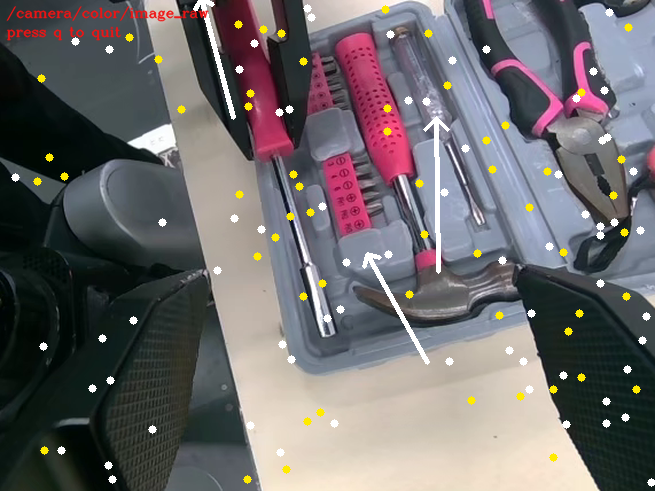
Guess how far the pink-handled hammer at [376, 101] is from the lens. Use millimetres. 248
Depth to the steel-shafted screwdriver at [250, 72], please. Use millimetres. 201
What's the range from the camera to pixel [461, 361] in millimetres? 207
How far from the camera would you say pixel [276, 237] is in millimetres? 233
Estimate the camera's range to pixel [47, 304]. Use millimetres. 278
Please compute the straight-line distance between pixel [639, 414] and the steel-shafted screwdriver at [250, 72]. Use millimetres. 187
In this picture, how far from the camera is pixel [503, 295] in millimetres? 198
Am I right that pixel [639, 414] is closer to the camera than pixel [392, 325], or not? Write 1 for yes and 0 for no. 1
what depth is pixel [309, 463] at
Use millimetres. 206
